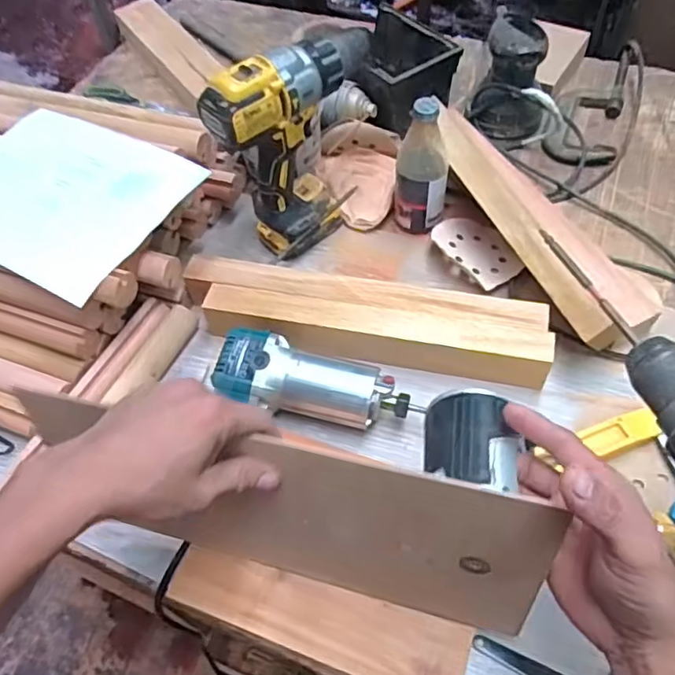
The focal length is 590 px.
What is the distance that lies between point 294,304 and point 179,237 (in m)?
0.20

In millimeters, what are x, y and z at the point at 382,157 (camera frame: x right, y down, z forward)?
(65, -257, 839)

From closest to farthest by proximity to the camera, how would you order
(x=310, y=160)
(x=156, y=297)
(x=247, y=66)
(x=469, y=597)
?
(x=469, y=597) < (x=247, y=66) < (x=156, y=297) < (x=310, y=160)

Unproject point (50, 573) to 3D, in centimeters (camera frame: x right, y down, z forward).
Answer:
(-63.6, 52.4, 130.0)

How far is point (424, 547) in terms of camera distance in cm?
42.1

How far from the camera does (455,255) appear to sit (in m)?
0.71

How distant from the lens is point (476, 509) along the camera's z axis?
0.39 meters

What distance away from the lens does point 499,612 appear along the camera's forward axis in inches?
17.23

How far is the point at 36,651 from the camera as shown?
125.0 centimetres

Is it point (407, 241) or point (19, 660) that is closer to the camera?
point (407, 241)

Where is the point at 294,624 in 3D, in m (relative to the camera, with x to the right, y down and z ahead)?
(-0.036, 0.242, 0.495)

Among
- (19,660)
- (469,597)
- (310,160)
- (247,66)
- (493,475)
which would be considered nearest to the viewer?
(493,475)

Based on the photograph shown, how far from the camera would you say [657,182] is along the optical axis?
0.80 meters

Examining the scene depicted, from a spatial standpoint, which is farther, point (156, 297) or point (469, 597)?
point (156, 297)

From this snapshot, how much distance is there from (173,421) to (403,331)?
12.25 inches

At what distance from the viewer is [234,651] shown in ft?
3.10

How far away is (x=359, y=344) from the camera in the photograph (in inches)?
24.16

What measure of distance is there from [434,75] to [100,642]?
4.222 ft

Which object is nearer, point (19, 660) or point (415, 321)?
point (415, 321)

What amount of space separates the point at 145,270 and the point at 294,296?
0.16 m

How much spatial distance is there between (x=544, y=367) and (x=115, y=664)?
114.6 centimetres

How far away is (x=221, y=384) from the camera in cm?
57.1

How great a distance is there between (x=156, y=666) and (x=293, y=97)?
117.7cm
